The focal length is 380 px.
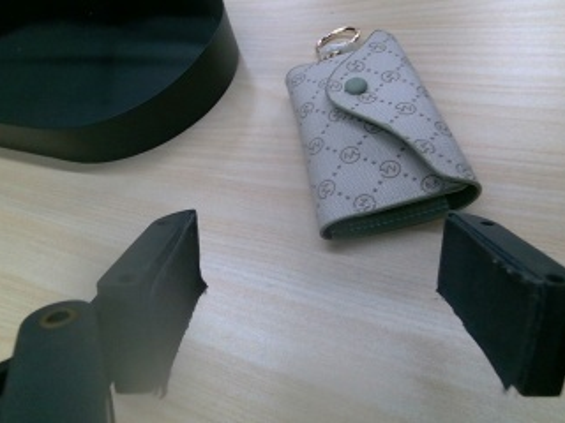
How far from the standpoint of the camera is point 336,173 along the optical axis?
160 millimetres

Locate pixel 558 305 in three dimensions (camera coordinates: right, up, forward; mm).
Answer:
(48, -16, 66)

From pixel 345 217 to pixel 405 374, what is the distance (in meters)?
0.06

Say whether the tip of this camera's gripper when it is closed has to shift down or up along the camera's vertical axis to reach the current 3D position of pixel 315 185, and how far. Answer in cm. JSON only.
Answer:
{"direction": "up", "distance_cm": 1.9}

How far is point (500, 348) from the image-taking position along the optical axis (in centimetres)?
7.7

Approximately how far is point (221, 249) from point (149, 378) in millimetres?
103

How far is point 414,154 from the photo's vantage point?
154 millimetres

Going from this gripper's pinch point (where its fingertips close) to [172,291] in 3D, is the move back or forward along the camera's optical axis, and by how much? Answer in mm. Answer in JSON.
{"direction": "back", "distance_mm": 31}

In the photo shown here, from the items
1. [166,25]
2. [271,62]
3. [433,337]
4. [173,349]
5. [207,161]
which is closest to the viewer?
[173,349]

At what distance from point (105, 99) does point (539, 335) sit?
0.895 feet

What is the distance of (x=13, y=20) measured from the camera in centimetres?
35.4

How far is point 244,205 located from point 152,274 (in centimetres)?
11.5

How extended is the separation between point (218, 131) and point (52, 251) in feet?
0.35

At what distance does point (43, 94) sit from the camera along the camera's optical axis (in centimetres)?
28.3

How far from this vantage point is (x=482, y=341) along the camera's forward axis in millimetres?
83

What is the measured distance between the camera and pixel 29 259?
0.649 feet

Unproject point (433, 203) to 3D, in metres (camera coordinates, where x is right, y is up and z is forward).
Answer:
(0.062, 0.003, 0.156)

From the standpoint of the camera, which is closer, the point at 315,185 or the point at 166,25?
the point at 315,185

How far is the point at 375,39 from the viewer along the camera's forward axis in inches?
7.70

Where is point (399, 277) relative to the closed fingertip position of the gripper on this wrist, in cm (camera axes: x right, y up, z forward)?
(3.7, -1.8, 3.8)

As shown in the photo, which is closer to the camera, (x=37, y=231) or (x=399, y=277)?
(x=399, y=277)

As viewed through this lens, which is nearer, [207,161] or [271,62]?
[207,161]

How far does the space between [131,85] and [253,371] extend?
0.21 metres

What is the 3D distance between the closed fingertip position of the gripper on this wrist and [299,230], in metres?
0.06

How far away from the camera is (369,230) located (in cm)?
15.9

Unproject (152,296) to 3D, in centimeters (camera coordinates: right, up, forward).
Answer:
(-2.4, -1.6, 7.0)

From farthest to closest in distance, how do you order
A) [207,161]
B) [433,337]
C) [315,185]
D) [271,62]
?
[271,62]
[207,161]
[315,185]
[433,337]
